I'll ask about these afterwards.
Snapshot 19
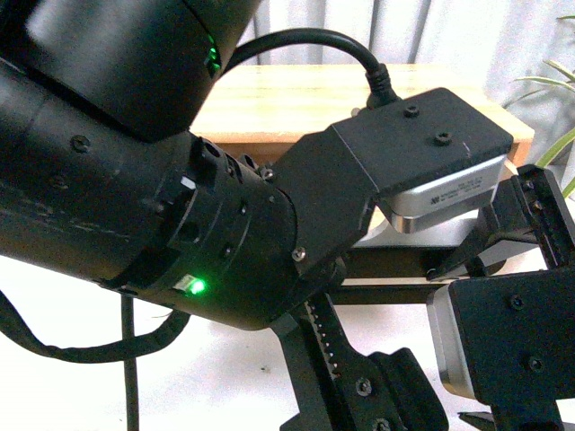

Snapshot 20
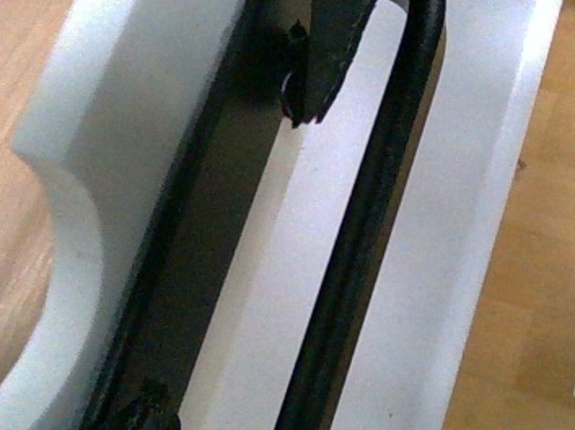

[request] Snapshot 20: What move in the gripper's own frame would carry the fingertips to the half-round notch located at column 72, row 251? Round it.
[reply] left 5 cm, up 3 cm, forward 0 cm
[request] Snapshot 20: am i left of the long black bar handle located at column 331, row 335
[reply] nope
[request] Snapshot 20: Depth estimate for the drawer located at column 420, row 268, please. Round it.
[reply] 28 cm
